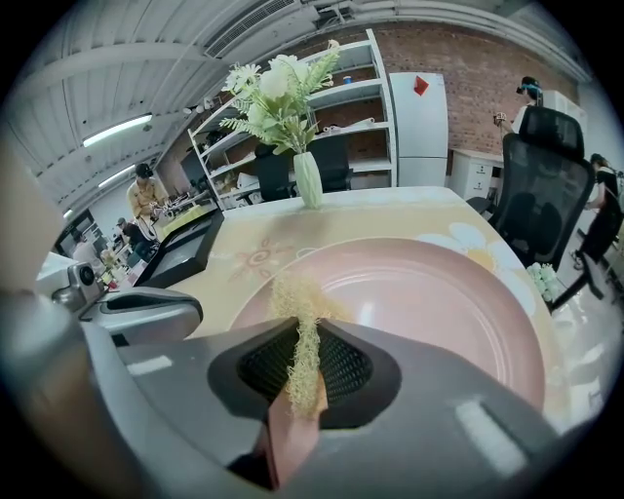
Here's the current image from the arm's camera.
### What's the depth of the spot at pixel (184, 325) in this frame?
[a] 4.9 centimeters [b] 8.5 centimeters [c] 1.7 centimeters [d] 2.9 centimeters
b

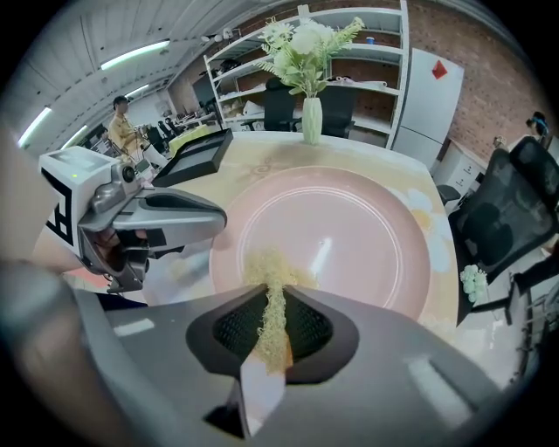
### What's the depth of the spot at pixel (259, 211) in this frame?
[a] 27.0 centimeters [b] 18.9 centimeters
b

